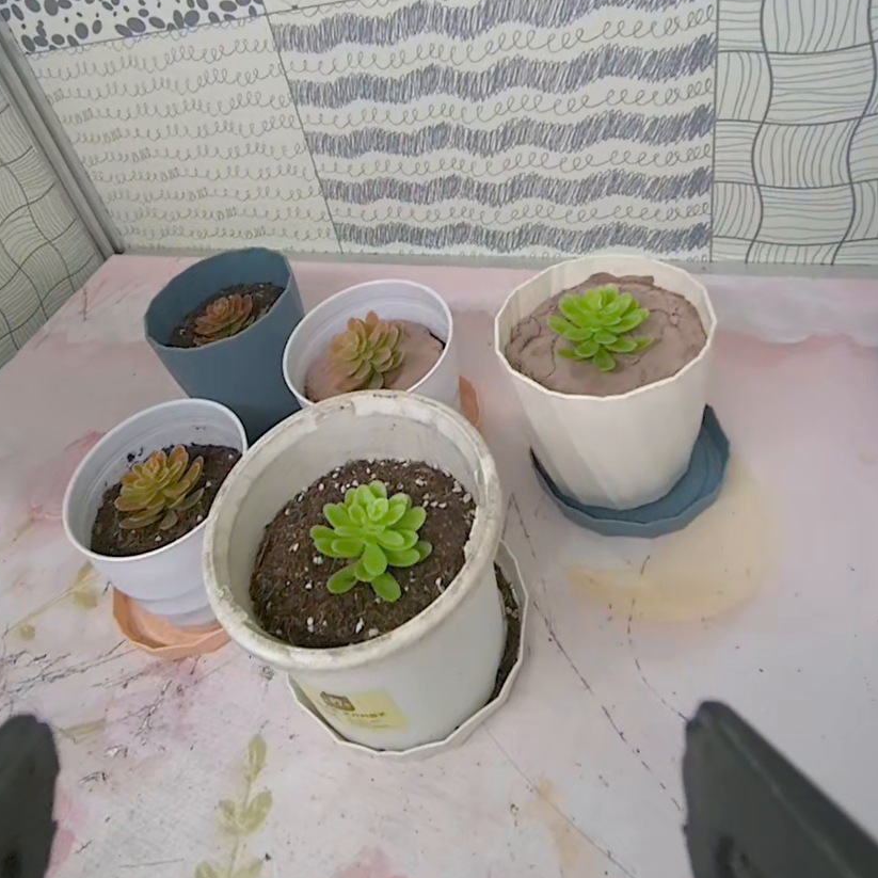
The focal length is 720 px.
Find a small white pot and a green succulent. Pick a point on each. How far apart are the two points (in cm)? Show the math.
Small white pot: at (393, 689), depth ≈ 36.2 cm
Green succulent: at (371, 533), depth ≈ 39.1 cm
Difference across the image ≈ 6.7 cm
Depth difference = 39.1 - 36.2 = 2.9 cm
Total distance = √(difference across the image² + depth difference²) = √(6.7² + 2.9²) = 7.3 cm
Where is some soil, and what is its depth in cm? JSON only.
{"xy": [315, 619], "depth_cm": 38.6}
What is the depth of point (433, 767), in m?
0.420
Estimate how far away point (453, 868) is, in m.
0.381
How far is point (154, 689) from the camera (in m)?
0.507
